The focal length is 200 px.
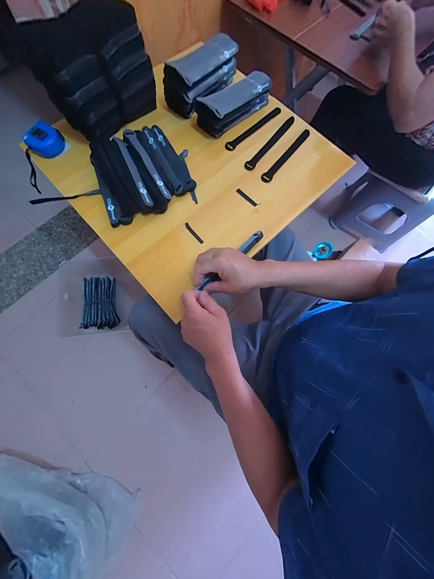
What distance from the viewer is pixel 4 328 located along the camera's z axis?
85.5 centimetres

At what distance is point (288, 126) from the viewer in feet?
1.750

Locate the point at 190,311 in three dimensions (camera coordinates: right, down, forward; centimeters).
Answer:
(-4.5, 3.7, 33.9)

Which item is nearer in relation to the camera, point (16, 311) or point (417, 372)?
point (417, 372)

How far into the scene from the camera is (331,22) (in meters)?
0.593

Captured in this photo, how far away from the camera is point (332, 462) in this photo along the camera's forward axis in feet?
0.680

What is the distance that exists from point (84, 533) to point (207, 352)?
82.2 centimetres

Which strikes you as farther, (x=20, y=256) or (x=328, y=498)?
(x=20, y=256)

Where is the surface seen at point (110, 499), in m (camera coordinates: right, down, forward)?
(-0.380, 0.748, 0.723)

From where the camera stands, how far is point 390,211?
3.484 feet

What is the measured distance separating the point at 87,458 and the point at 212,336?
2.740ft

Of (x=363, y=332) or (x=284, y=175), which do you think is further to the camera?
(x=284, y=175)

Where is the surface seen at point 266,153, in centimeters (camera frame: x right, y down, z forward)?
(12.5, -34.3, 51.1)

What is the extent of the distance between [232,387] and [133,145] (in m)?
0.543

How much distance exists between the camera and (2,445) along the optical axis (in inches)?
29.53

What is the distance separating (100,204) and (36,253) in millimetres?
748

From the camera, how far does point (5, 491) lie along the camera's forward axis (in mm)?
621

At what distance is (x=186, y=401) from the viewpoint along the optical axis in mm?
834

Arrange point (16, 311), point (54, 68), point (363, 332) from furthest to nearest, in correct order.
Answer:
1. point (16, 311)
2. point (54, 68)
3. point (363, 332)

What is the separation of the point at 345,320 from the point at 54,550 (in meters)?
0.995

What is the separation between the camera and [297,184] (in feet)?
1.649

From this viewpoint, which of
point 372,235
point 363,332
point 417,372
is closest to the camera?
point 417,372

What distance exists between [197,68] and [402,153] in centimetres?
66.6
